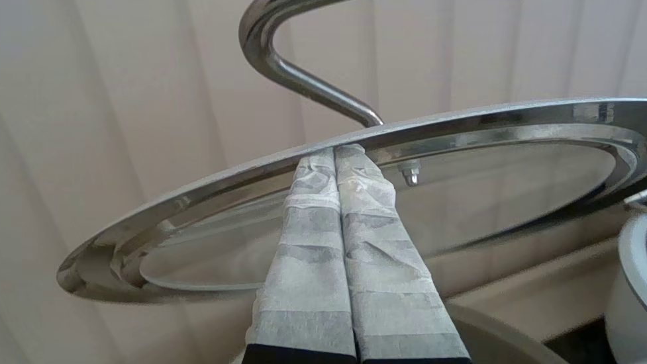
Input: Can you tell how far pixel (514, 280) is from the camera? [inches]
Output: 20.3
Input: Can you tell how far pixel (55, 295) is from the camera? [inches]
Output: 14.3
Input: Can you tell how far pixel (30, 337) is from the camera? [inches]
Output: 14.7
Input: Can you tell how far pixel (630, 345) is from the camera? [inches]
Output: 15.9
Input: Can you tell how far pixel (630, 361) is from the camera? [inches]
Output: 16.0
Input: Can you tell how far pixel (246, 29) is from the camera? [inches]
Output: 5.4
